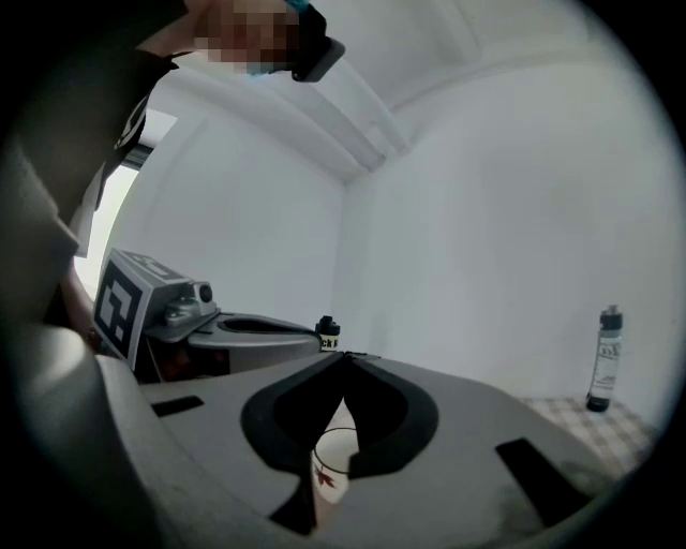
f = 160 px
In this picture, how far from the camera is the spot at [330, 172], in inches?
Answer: I'd estimate 39.7 inches.
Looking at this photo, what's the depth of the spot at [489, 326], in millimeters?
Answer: It's about 393 millimeters away.
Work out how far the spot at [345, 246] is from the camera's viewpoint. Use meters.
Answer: I'd estimate 0.947 meters.
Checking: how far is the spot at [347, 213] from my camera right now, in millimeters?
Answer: I'd estimate 997 millimeters.
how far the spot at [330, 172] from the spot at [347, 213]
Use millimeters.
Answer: Roughly 337 millimeters.
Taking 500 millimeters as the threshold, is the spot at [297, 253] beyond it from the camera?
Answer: yes
